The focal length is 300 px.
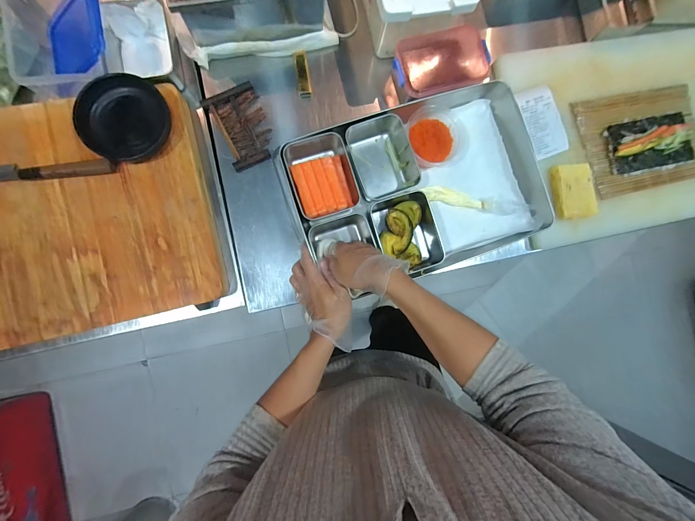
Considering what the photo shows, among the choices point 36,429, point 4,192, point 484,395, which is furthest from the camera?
point 36,429

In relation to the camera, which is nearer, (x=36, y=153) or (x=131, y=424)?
(x=36, y=153)

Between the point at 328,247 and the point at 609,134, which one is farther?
the point at 609,134

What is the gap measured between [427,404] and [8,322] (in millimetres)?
638

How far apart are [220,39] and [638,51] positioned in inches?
32.91

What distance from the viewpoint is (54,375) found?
1.244m

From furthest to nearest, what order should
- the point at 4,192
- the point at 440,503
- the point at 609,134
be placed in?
the point at 609,134
the point at 4,192
the point at 440,503

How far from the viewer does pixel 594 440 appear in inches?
10.32

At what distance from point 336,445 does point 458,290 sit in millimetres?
1292

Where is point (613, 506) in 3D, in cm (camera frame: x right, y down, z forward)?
(18.3, 16.9, 20.4)

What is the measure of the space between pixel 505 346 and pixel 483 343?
0.024 meters

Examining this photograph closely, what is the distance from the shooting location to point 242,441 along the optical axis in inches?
14.40

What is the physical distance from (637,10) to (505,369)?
2.558 feet

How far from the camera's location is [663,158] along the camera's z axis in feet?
1.960

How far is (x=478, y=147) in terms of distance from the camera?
58.2 centimetres

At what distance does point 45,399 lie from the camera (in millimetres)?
1207

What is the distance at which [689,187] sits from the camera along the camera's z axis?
61.7 cm

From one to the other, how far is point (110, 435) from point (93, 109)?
1383mm

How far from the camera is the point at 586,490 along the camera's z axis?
221 mm

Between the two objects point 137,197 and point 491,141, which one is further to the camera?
point 491,141

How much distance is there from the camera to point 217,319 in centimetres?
133.4

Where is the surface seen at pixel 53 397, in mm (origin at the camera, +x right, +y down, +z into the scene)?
(-1205, 563, 1217)

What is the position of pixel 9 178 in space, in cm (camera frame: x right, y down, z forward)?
(-54.0, -13.1, 47.5)
